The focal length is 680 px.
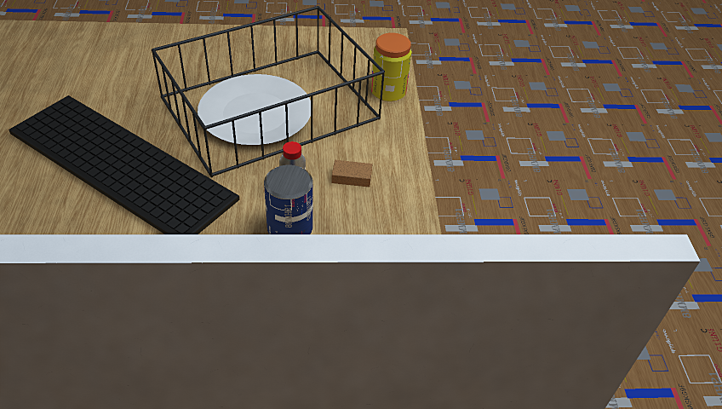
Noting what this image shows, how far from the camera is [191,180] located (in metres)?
1.16

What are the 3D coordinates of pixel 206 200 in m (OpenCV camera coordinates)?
(-0.254, -0.006, 1.122)

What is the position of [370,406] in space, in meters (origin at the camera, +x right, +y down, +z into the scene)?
(0.007, 0.147, 0.496)

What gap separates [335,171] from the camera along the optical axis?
1179 millimetres

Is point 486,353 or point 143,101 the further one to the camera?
point 143,101

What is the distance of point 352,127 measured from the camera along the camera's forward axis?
128.8 cm

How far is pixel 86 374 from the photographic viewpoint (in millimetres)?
446

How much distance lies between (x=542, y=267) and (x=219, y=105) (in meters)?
1.02

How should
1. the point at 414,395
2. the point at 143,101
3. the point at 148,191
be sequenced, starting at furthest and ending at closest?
the point at 143,101 → the point at 148,191 → the point at 414,395

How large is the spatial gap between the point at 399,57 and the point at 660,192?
147.1 centimetres

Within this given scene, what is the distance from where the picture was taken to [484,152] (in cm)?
247.0

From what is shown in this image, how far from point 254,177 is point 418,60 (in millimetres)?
1807

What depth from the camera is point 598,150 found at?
251.0 centimetres

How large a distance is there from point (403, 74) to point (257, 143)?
316 millimetres

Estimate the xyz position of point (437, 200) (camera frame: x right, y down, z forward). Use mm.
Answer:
(255, -13, 2287)

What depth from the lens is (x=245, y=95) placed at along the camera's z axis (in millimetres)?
1342

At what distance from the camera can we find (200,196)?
1.13 m

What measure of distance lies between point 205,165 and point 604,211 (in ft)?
5.08

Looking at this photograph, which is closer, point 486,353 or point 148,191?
point 486,353

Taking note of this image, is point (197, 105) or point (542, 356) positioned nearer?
point (542, 356)

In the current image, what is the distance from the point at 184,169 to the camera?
1.17 meters

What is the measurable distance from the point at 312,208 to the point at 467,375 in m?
0.62

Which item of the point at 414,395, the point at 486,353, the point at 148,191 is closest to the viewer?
the point at 486,353
